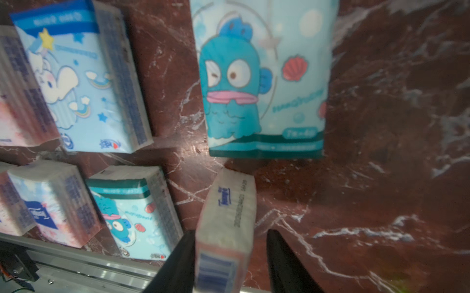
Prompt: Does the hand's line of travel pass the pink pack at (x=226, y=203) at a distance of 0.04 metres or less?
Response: Yep.

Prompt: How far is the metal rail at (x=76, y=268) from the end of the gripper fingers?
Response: Distance is 11.9 inches.

